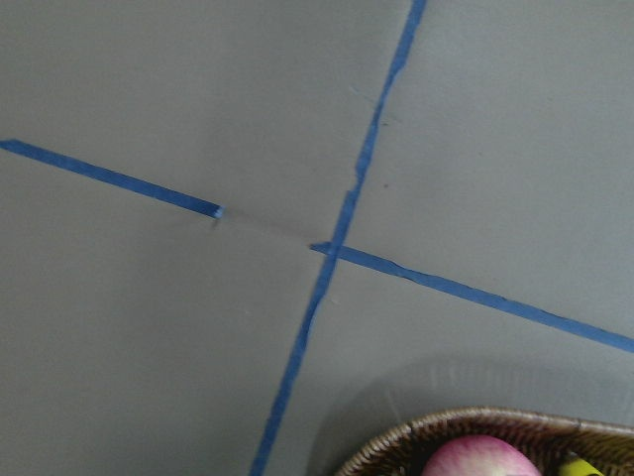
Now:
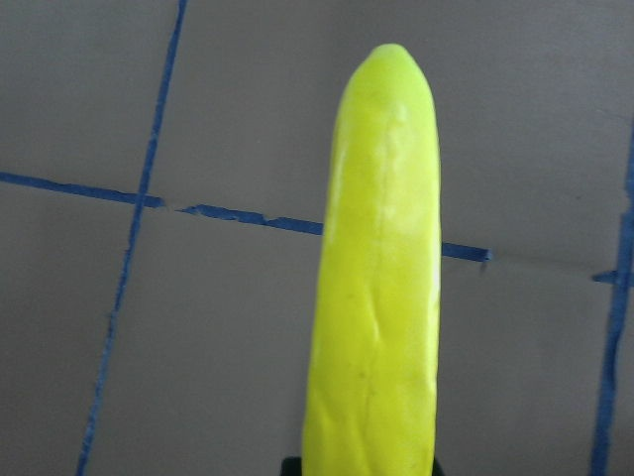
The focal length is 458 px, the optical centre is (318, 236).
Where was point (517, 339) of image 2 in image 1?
[234, 295]
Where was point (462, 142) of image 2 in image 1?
[217, 92]
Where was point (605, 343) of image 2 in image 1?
[308, 307]
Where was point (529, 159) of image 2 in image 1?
[276, 123]
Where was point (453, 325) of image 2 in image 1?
[177, 276]
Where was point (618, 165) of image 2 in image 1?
[352, 144]
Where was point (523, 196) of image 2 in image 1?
[264, 159]
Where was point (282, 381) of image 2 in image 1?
out of view
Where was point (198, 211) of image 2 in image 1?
out of view
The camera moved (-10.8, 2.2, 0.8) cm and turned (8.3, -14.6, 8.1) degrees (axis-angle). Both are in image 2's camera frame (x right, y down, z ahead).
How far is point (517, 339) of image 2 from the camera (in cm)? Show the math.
Same point in image 1: (234, 295)
Lens distortion: small
Corrected for the turn = (234, 295) rotated by (-8.3, 14.6, -8.1) degrees = (365, 367)
Disparity in x = 365 − 517 = -152 px
Pixels from centre = 365 − 318 = 47 px
Depth = (focal length × move right − pixels from centre × move ahead) / disparity = (458 × (-10.8) − 47 × 0.8) / (-152) = (-4946.4 − 37.6) / (-152) = -4984 / (-152) = 32.8 cm
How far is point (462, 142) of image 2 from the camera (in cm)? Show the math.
Same point in image 1: (217, 92)
Lens distortion: small
Corrected for the turn = (217, 92) rotated by (-8.3, 14.6, -8.1) degrees = (323, 172)
Disparity in x = 323 − 462 = -139 px
Pixels from centre = 323 − 318 = 5 px
Depth = (focal length × move right − pixels from centre × move ahead) / disparity = (458 × (-10.8) − 5 × 0.8) / (-139) = (-4946.4 − 4) / (-139) = -4950.4 / (-139) = 35.6 cm
